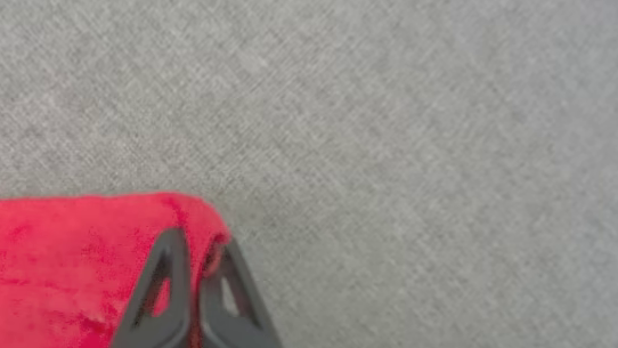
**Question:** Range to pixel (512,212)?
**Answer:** 20.3 cm.

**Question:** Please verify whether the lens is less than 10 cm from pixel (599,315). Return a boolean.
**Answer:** False

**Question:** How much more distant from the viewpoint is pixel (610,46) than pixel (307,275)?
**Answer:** 5.9 cm.

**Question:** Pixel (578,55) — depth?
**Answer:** 22.4 cm.

